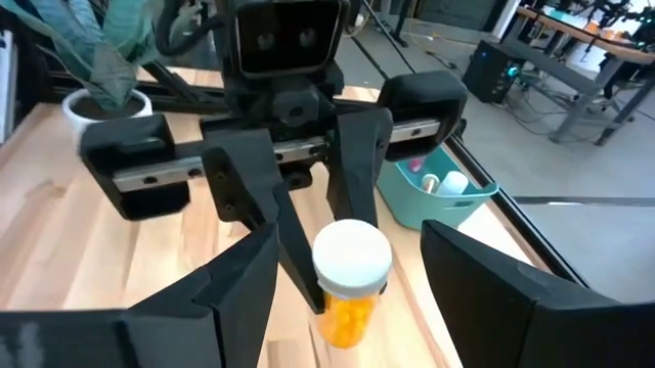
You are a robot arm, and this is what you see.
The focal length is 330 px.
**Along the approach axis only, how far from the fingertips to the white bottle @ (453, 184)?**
0.346m

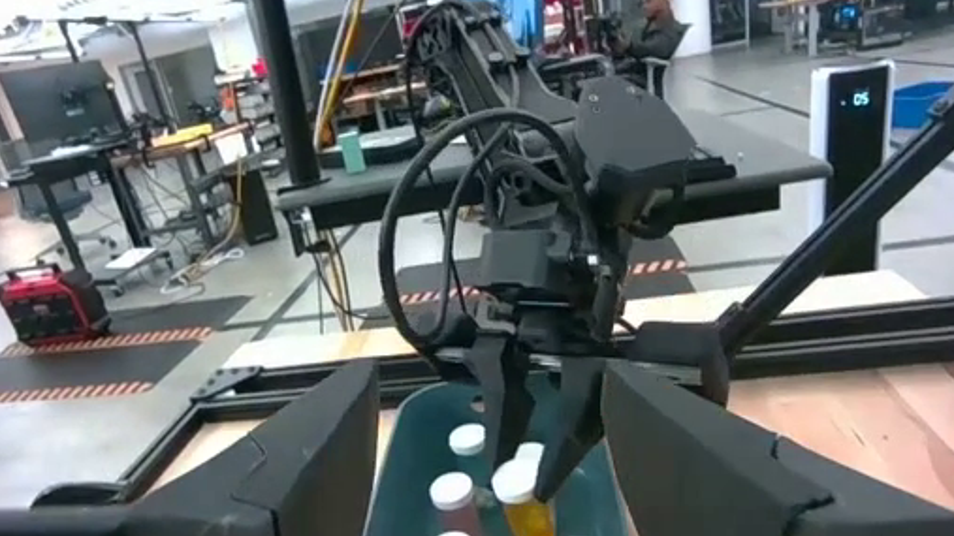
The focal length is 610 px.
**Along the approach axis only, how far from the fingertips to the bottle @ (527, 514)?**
0.172m

